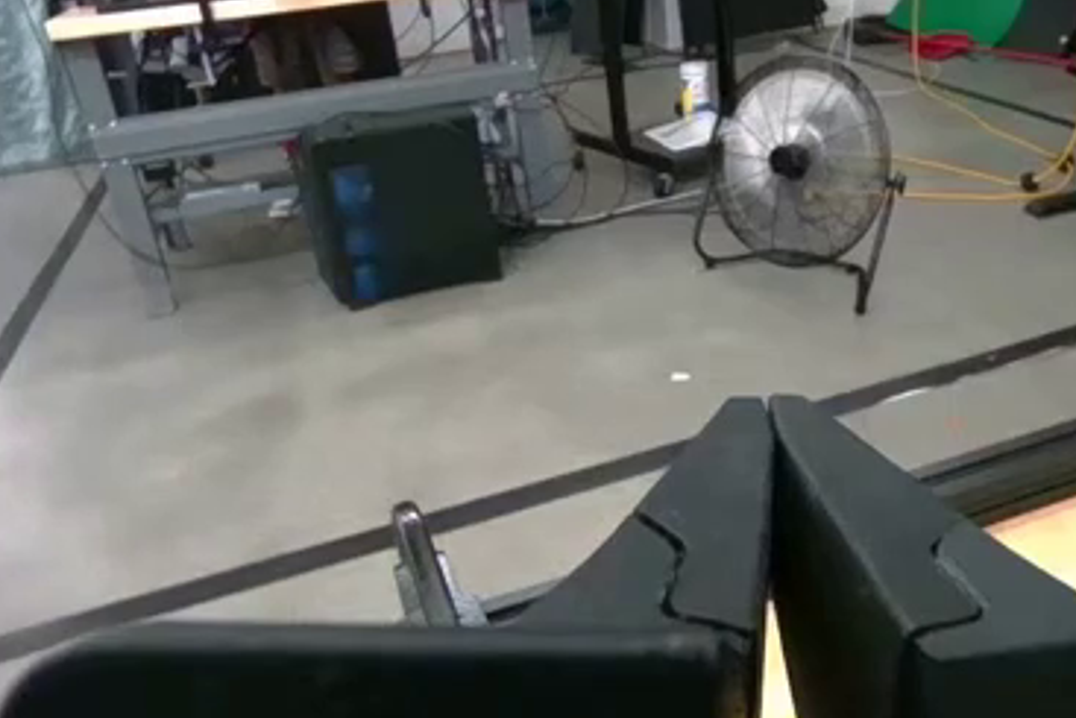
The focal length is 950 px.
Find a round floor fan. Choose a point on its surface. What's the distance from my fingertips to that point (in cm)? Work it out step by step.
Where the fingertips would meet: at (759, 440), depth ≈ 11.0 cm
Round floor fan: at (801, 180), depth ≈ 232.4 cm
Forward = object depth - fingertip depth = 232.4 - 11.0 = 221.4 cm
Right of the fingertips ≈ 30.9 cm
Down from the fingertips ≈ -24.9 cm
Distance = √(forward² + right² + down²) = √(221.4² + 30.9² + (-24.9)²) = 224.9 cm
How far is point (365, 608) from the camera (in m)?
1.510
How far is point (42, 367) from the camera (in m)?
2.388
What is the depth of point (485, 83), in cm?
261.6
